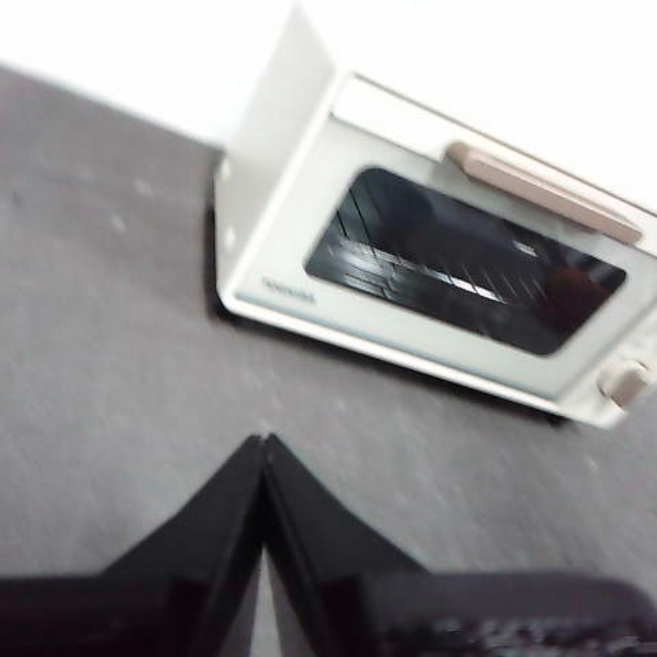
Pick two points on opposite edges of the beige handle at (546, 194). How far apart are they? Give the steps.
Physical span ≈ 13.2 cm
Endpoints: (448, 152), (641, 235)
Span in pixels = √((641 − 448)² + (235 − 152)²) = 210 px
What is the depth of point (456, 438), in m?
0.469
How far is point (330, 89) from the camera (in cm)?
33.2
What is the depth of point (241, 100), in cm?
67.9
